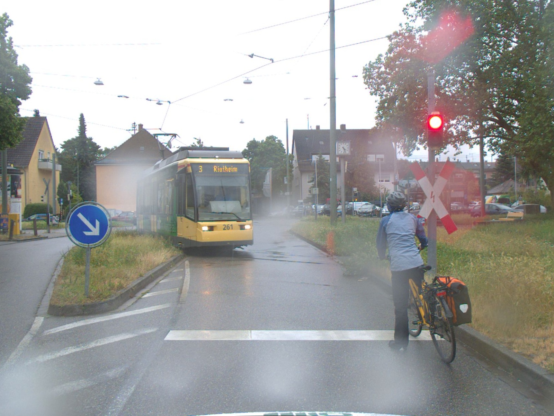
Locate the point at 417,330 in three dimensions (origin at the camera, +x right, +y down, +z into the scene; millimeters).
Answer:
(1629, 1360, 6513)

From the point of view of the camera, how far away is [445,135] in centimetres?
3756

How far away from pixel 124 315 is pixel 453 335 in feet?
15.2

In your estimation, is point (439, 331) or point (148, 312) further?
point (148, 312)

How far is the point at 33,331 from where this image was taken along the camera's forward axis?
8136 mm

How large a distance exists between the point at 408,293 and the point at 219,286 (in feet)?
17.5

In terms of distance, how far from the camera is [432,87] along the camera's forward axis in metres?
33.3

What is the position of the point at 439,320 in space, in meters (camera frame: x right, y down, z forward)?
(1.62, 1.07, 5.59)

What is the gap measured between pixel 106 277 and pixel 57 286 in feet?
2.95

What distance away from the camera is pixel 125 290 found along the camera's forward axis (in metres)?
8.83

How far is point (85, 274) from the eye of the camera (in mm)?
10794

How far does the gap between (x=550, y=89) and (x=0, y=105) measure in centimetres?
2753

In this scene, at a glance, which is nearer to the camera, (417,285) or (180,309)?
(417,285)

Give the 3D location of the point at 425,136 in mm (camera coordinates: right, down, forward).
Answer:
(10542, -4830, 39559)

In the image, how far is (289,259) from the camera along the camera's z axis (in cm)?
1582

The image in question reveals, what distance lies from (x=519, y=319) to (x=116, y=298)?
18.5 feet

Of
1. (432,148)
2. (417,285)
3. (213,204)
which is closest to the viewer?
(417,285)

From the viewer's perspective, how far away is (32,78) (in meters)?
29.4

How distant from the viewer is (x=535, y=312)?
260 inches

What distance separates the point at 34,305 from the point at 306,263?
7482mm

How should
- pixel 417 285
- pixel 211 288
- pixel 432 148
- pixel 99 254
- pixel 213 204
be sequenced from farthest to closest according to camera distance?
pixel 432 148 > pixel 213 204 > pixel 99 254 > pixel 211 288 > pixel 417 285

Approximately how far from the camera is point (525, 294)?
7.07 meters

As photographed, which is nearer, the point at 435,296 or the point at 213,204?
the point at 435,296
